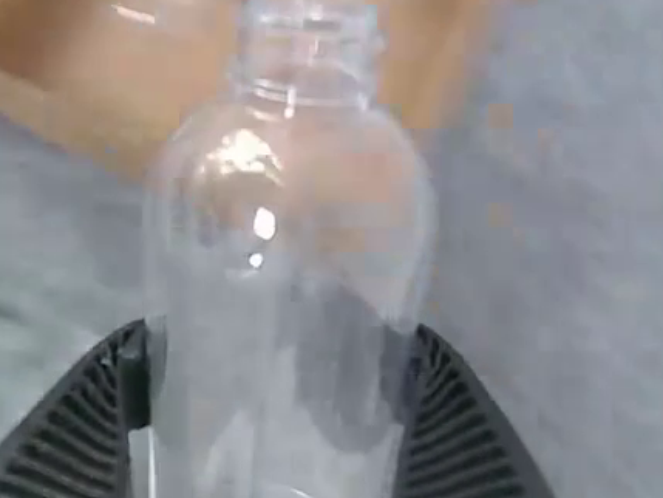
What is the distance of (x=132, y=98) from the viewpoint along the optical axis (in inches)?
10.52

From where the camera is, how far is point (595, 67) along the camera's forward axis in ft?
1.091

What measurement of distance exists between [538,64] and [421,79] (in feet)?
0.201

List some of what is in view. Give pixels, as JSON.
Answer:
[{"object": "clear uncapped bottle", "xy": [283, 212]}]

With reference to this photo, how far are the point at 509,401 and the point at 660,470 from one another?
74 millimetres

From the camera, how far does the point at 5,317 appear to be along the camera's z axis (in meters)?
0.236

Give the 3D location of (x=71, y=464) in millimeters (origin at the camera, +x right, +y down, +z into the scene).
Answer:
(-35, 29, 93)

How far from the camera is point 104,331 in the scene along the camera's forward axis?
24.6 centimetres

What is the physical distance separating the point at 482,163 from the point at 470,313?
6.6 centimetres

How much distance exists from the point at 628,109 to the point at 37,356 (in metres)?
0.277

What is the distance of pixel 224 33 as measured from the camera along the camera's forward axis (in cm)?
28.2

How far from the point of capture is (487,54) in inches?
12.41

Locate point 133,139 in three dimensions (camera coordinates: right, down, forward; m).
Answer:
(-0.073, -0.040, 0.252)

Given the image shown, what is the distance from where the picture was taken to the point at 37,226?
0.244m

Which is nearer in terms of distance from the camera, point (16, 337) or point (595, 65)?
point (16, 337)

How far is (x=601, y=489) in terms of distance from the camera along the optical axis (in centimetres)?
28.9
